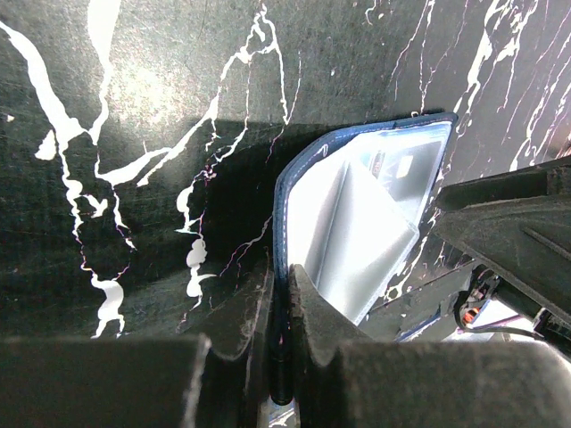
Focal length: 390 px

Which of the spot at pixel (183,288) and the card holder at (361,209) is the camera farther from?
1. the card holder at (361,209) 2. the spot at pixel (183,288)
1
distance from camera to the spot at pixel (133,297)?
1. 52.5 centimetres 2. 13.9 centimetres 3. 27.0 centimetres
2
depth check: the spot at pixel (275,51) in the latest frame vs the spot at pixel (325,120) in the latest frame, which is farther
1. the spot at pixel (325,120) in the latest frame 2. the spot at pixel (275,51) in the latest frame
1
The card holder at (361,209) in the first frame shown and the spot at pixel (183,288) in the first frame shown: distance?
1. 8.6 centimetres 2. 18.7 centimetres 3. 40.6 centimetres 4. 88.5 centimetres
1
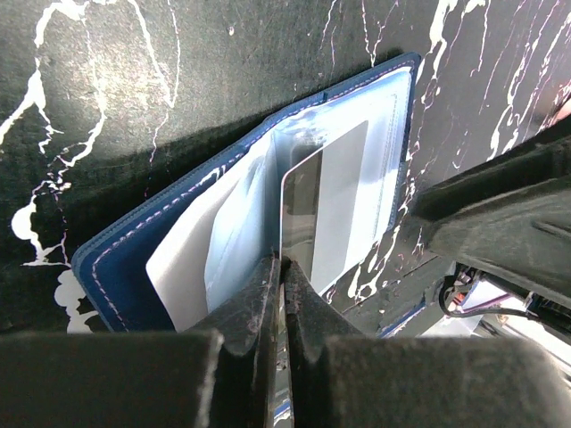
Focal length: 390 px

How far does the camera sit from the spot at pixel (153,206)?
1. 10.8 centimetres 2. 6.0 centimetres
1
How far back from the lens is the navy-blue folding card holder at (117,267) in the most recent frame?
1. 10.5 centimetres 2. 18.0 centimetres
1
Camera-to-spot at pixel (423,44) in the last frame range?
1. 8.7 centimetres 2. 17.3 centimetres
2
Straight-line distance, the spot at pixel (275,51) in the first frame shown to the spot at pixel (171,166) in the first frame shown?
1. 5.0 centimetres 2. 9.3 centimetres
1
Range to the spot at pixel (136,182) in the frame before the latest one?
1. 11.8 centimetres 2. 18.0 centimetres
1
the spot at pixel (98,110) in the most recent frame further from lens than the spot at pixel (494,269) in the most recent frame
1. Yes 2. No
2
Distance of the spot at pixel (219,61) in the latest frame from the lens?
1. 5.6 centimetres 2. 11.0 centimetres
2
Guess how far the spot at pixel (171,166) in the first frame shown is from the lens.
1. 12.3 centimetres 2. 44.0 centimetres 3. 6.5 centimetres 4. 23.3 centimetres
1
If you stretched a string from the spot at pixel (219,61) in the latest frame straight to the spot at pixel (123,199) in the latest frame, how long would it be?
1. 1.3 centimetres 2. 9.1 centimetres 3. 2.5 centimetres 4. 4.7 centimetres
4
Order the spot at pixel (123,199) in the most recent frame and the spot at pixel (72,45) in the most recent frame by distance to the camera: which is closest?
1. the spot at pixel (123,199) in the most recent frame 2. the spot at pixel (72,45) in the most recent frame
2
